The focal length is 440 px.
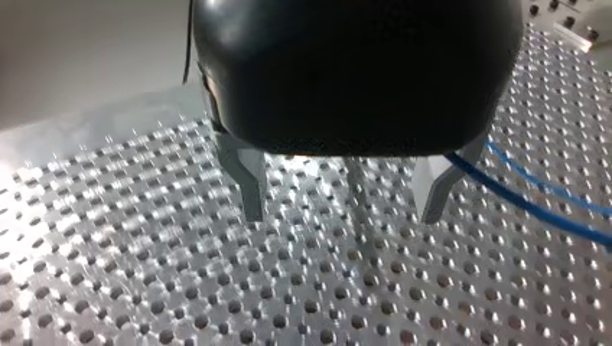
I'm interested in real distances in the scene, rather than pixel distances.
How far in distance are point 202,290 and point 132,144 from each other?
0.150 m

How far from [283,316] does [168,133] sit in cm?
18.8

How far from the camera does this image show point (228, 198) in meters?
0.315

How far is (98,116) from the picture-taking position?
375 mm

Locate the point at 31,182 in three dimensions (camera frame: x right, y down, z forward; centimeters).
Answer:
(-20.7, -0.3, 32.5)

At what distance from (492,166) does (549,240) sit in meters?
0.069

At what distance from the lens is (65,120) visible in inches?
14.63

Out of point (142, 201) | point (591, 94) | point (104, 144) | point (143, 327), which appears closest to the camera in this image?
point (143, 327)

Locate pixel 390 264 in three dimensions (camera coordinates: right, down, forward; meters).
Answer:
(0.050, 0.049, 0.278)

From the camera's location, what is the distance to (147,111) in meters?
0.378

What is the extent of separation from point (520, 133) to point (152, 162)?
294 mm

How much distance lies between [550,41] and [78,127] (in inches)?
17.94

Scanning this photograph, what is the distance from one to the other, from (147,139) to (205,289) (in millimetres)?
150

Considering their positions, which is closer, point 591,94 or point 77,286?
point 77,286

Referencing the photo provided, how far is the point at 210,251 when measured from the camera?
11.24 inches

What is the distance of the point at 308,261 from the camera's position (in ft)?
0.918

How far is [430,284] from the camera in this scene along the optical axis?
26.8 cm

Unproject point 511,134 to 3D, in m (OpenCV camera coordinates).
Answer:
(0.162, -0.042, 0.356)

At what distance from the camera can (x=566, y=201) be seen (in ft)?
1.020

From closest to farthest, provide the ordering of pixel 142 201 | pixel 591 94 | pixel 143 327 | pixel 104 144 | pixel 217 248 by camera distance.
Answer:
pixel 143 327, pixel 217 248, pixel 142 201, pixel 104 144, pixel 591 94

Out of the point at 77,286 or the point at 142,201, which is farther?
the point at 142,201

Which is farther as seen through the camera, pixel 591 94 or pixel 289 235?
pixel 591 94

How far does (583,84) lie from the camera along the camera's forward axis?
1.313ft
